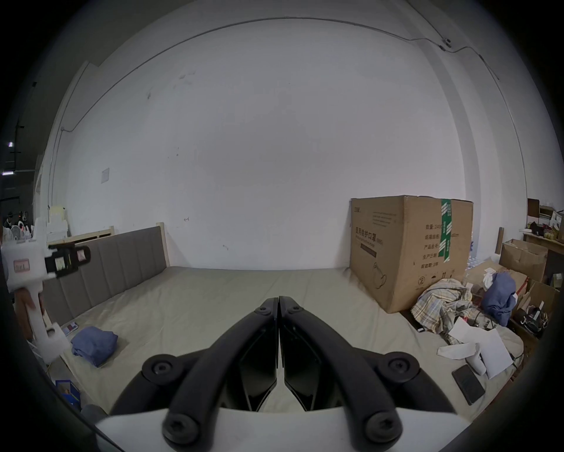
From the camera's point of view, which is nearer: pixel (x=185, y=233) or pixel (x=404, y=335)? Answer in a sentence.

Comparing pixel (x=185, y=233) with pixel (x=404, y=335), the nearer to the camera is pixel (x=404, y=335).

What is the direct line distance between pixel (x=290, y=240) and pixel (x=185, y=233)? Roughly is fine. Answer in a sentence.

The segment joining pixel (x=290, y=240) and pixel (x=185, y=233) has a length of 87 cm.

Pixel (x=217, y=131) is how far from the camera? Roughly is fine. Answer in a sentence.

The distance from the camera to pixel (x=217, y=131) is 112 cm.

